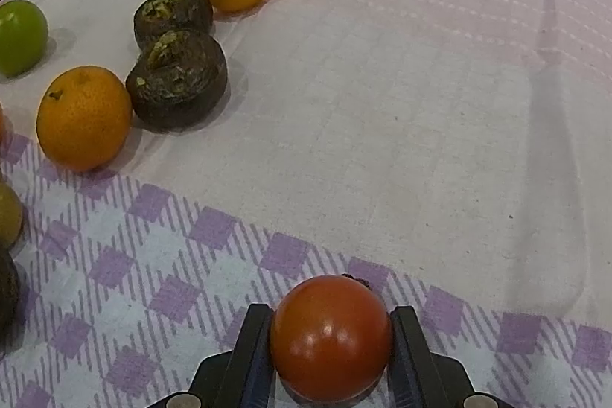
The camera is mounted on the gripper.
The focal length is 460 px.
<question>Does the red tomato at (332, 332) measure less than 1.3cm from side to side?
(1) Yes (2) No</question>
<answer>2</answer>
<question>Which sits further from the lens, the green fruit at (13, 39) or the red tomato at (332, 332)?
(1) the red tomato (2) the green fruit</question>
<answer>2</answer>
